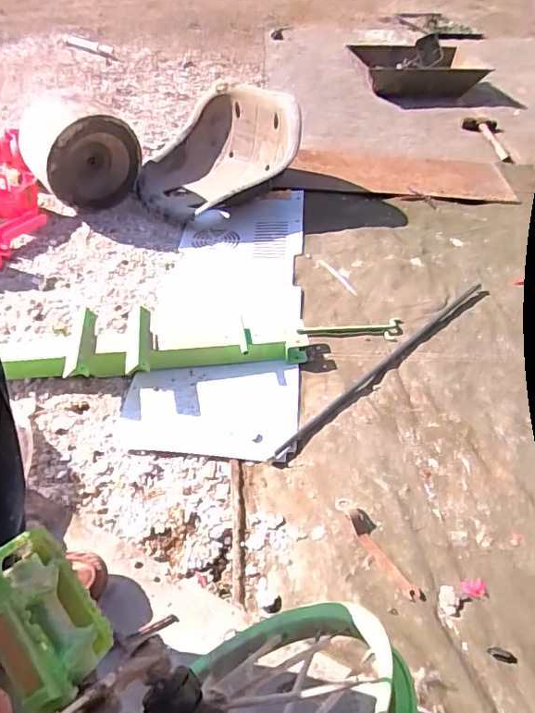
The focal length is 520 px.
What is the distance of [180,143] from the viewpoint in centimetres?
143.2

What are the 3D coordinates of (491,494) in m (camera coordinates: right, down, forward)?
(0.326, 0.201, 0.759)

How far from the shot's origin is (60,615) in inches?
12.05

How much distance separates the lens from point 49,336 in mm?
984

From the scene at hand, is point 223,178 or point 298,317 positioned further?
point 223,178

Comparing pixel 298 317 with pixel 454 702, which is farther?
pixel 298 317

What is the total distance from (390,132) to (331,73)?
50.1 cm

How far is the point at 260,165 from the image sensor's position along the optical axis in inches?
52.62

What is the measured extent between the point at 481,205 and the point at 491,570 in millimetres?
950

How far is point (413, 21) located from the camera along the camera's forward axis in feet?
7.652

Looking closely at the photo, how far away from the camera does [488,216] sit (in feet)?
4.217

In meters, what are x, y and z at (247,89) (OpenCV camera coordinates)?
(-0.051, -0.686, 1.321)

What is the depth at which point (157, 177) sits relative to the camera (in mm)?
1388

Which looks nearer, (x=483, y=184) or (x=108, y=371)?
(x=108, y=371)

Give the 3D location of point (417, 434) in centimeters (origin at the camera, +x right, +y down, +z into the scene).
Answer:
(24.2, 12.5, 83.4)

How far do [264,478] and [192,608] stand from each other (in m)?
0.207

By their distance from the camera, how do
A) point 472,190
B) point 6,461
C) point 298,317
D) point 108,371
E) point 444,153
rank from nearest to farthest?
point 6,461 < point 108,371 < point 298,317 < point 472,190 < point 444,153

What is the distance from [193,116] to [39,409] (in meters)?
0.969

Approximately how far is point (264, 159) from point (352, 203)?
0.832ft

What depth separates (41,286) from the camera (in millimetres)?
1102

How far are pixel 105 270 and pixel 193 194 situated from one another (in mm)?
352

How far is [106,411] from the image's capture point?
872 mm

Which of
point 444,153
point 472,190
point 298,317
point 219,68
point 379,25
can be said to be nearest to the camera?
point 298,317
